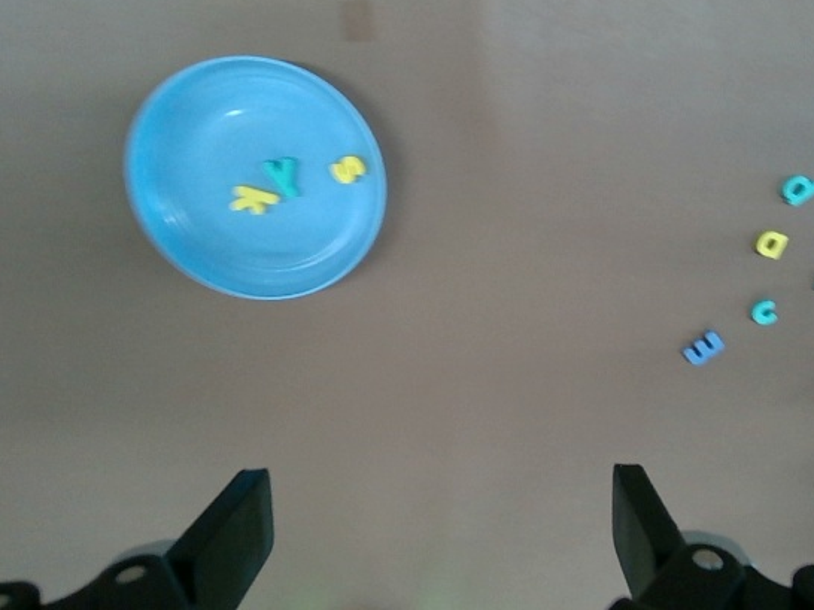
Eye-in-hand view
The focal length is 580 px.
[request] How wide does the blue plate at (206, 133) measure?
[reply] Measured across, the blue plate at (206, 133) comes to 0.201 m.
